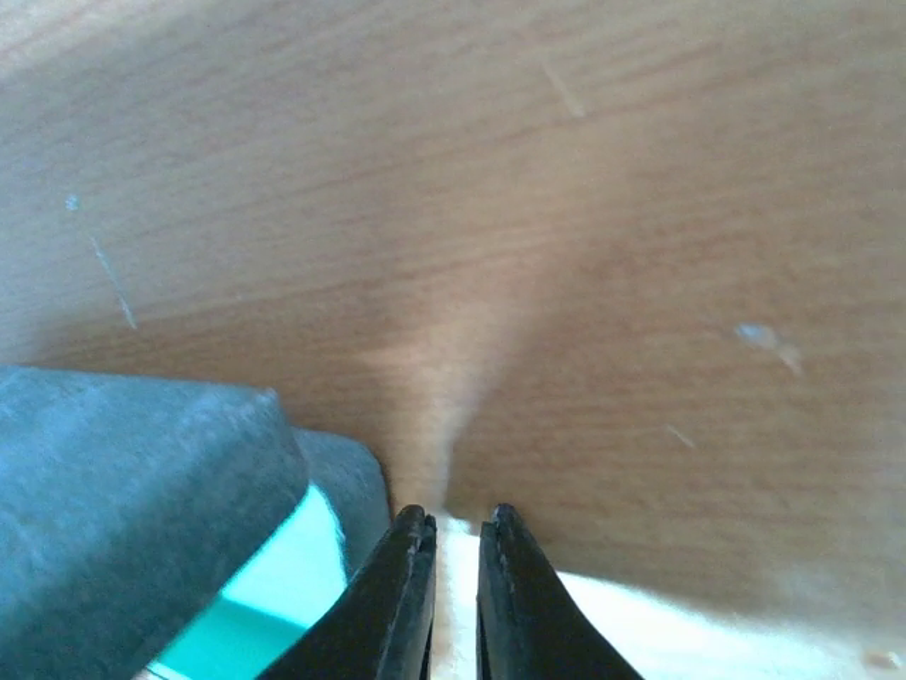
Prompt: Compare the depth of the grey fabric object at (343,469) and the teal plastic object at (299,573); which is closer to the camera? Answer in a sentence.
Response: It's the grey fabric object.

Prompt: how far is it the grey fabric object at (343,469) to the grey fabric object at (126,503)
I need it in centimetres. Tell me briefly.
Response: Roughly 3.8 cm in a straight line.

